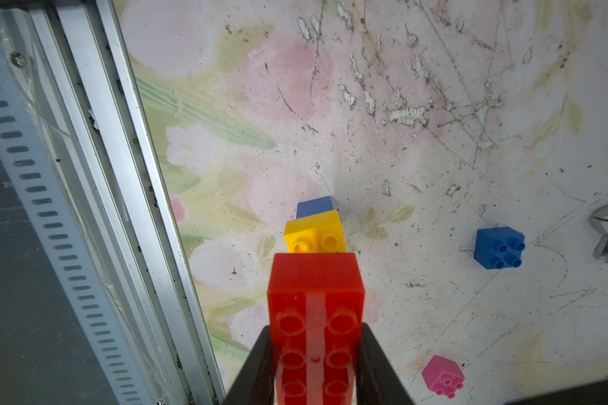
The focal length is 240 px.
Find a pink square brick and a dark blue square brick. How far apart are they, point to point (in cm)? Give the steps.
Pink square brick: at (441, 374), depth ~ 27.0 cm
Dark blue square brick: at (499, 243), depth ~ 21.5 cm
Gap in the image plane ~ 15.1 cm
Depth gap = 27.0 - 21.5 = 5.5 cm
Total distance = sqrt(gap in the image plane**2 + depth gap**2) = sqrt(15.1**2 + 5.5**2) = 16.1 cm
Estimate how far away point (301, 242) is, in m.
0.126
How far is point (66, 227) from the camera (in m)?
0.221
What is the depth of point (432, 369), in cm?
28.2
